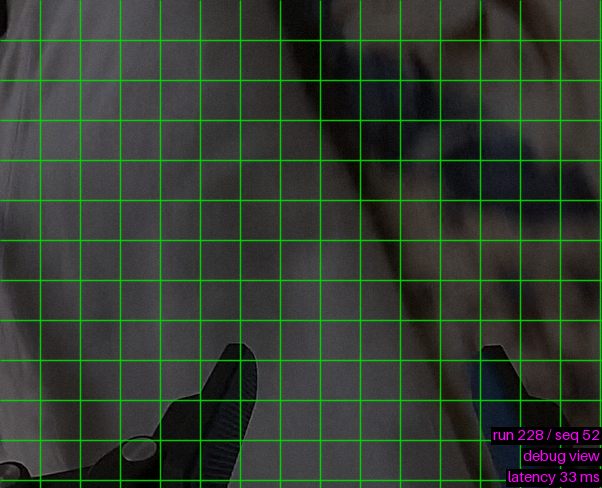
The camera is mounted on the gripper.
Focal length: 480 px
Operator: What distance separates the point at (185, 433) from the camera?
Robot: approximately 8.8 cm
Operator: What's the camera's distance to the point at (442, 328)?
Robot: approximately 18.5 cm
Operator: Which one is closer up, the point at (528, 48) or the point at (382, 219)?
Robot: the point at (528, 48)
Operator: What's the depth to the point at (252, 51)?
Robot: approximately 20.3 cm
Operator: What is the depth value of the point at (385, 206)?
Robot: approximately 19.7 cm
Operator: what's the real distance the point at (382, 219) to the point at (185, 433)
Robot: approximately 13.2 cm
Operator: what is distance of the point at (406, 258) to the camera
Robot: approximately 19.3 cm
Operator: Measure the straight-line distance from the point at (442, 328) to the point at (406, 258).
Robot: approximately 3.2 cm
